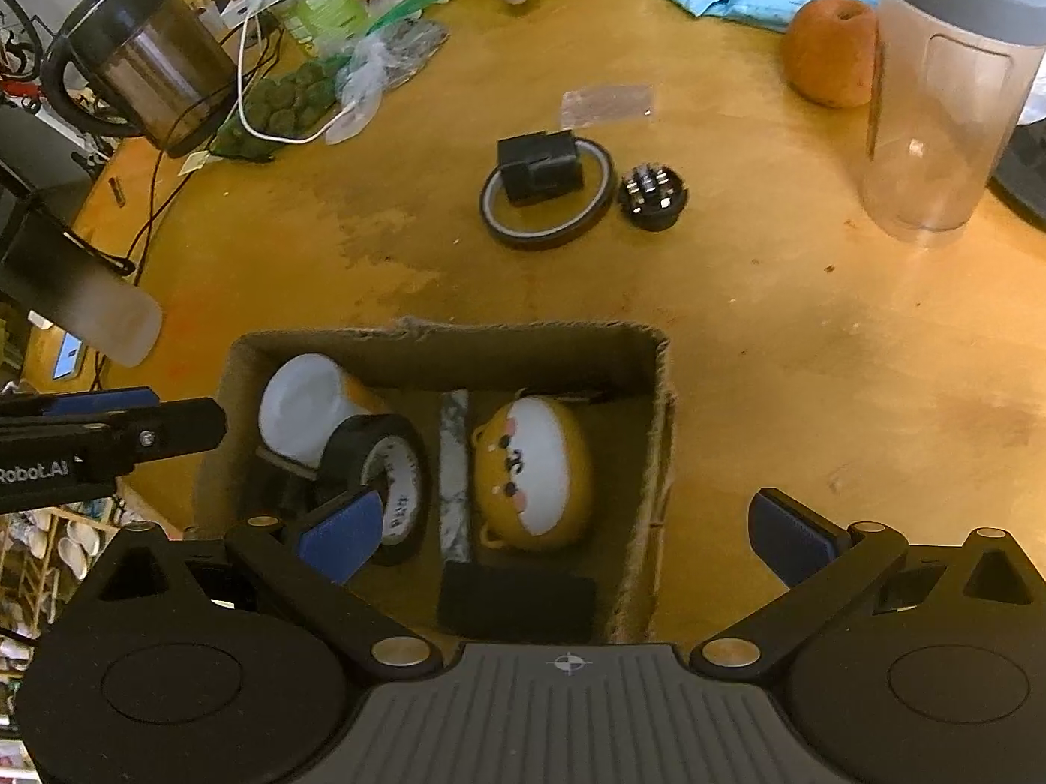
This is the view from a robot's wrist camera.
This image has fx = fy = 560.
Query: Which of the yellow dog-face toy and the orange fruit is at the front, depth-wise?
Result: Of the orange fruit and the yellow dog-face toy, the one nearer the lens is the yellow dog-face toy.
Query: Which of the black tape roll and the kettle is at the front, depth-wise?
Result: Of the kettle and the black tape roll, the one nearer the lens is the black tape roll.
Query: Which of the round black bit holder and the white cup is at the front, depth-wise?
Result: Of the white cup and the round black bit holder, the one nearer the lens is the white cup.
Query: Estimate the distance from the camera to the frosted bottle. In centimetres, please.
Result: The distance between the lens and the frosted bottle is 35.2 centimeters.
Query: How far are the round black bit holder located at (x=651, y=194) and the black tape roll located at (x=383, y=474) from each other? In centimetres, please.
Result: Between the round black bit holder and the black tape roll, the distance is 20.9 centimeters.
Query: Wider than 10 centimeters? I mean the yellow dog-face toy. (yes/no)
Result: no
